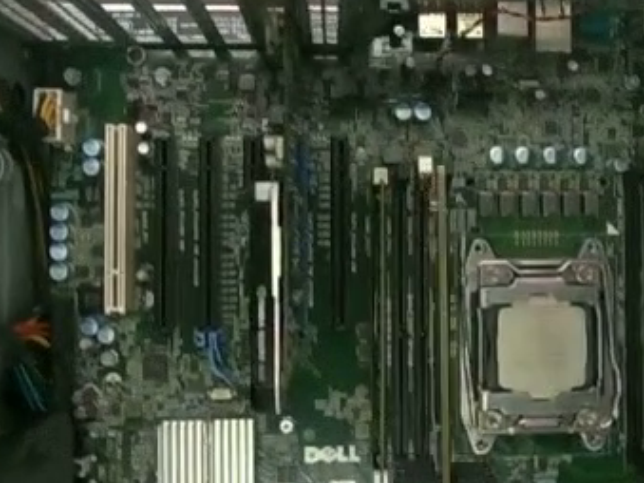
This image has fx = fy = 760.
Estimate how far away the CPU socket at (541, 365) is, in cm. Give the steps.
True span ≈ 8.3 cm
Endpoints: (541, 259), (541, 434)
Apparent span = 434 − 259 = 175 px
Depth = focal length × true span / apparent span = 760 × 8.3 / 175 = 36.0 cm
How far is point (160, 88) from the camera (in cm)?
35.7
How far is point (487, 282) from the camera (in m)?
0.361
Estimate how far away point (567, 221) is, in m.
0.369
